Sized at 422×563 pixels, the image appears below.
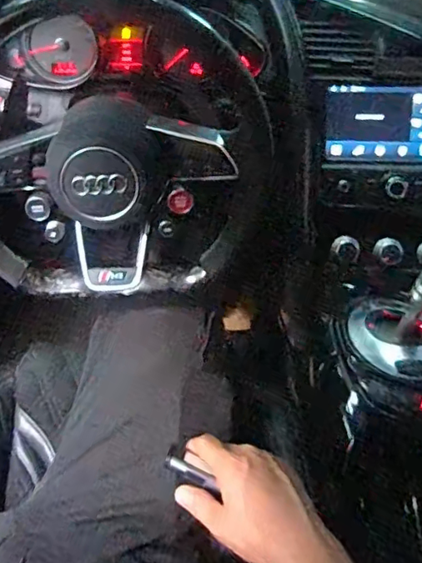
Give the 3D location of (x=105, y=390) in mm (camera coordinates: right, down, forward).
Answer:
(-128, 121, 642)

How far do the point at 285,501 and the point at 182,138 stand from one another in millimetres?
349

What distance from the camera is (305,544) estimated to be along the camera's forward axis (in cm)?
48.5

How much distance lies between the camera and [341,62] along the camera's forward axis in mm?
673

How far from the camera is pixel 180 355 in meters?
0.630

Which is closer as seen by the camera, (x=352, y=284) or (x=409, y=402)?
(x=409, y=402)

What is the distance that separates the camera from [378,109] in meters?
0.684

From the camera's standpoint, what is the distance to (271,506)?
19.80 inches

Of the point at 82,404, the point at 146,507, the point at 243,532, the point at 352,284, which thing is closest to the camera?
the point at 243,532

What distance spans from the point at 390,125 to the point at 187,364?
416 millimetres

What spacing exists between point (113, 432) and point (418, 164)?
513 millimetres

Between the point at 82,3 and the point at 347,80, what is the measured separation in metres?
0.371

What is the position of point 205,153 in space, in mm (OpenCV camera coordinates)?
(-6, -139, 524)

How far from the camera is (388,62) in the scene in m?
0.670

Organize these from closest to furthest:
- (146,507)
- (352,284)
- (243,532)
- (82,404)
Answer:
1. (243,532)
2. (146,507)
3. (82,404)
4. (352,284)

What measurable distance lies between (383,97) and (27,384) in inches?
25.51

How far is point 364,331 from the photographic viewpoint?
70.9 centimetres

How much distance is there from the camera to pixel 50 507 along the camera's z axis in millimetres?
571

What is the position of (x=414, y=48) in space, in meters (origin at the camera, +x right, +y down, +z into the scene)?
(0.278, -0.319, 0.665)

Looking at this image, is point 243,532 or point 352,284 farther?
point 352,284

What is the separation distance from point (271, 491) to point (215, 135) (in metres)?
0.336

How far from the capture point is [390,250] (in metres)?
0.724

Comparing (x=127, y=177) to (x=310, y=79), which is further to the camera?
(x=310, y=79)
